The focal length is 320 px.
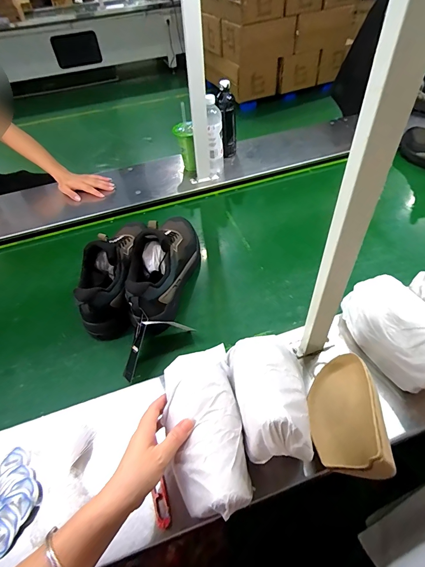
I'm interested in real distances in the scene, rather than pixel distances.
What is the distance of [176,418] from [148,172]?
0.834 meters

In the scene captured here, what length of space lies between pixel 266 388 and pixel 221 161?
31.03 inches

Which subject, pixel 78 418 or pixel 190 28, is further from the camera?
pixel 190 28

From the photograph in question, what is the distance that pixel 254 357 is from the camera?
46.9 cm

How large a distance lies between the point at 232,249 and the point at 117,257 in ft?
1.002

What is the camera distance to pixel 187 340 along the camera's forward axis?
0.654 metres

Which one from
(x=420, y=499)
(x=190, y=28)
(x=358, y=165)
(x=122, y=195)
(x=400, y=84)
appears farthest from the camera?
(x=122, y=195)

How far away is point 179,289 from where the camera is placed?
0.703 metres

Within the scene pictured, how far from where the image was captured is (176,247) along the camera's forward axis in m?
0.689

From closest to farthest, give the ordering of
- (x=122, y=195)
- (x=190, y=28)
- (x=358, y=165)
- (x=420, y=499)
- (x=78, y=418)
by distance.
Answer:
(x=358, y=165) → (x=78, y=418) → (x=420, y=499) → (x=190, y=28) → (x=122, y=195)

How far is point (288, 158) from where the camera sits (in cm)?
106.3

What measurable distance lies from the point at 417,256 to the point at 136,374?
0.714 meters

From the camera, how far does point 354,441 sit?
1.522 ft

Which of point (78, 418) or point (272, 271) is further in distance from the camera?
point (272, 271)

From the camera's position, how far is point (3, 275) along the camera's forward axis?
0.970m

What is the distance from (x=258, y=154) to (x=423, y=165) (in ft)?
1.747

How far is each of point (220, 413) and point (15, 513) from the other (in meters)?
0.331

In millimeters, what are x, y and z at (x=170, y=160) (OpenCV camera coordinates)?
(-141, -410, 1056)

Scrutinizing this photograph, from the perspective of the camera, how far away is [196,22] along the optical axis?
2.324 feet

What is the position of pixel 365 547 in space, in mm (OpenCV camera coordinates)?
(297, 512, 611)

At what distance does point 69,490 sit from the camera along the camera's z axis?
43.2 cm

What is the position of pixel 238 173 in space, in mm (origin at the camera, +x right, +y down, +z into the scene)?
(83, -354, 1018)
